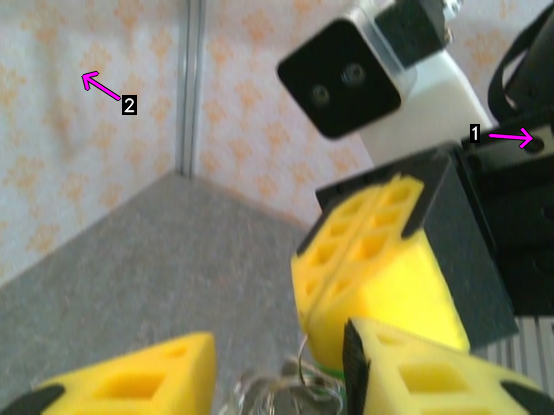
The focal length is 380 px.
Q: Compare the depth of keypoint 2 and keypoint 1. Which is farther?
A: Keypoint 2
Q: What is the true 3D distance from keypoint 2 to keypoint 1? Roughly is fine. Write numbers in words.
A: Five hundred seventy-five millimetres
